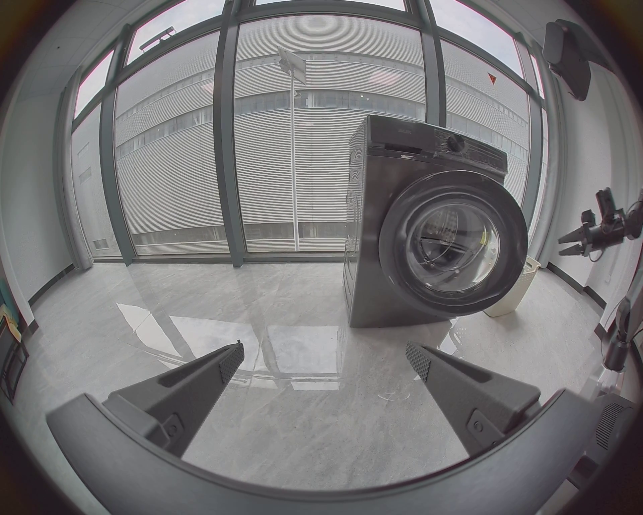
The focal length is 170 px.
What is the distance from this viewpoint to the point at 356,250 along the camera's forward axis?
24.59 inches

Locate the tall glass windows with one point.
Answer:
[167, 148]

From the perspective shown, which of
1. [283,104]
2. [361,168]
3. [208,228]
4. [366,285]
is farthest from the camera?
[208,228]

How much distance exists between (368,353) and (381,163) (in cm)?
69.9

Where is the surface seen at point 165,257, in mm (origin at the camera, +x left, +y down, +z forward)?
(1521, 7, 1350)

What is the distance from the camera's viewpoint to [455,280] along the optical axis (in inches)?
25.00

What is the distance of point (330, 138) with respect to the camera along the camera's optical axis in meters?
1.034

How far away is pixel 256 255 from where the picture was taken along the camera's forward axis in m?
1.364

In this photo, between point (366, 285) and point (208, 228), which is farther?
point (208, 228)

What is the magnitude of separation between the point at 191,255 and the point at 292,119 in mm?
1418

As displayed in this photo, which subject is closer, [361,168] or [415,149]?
[415,149]

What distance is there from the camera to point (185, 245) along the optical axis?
1.367 metres

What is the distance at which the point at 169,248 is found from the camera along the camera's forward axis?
4.481 ft

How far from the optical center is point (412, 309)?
706mm

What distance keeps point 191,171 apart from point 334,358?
1.573 m

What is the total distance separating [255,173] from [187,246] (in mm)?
950

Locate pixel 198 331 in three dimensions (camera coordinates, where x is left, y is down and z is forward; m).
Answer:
(0.612, 0.372, 0.715)

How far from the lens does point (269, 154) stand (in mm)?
1074
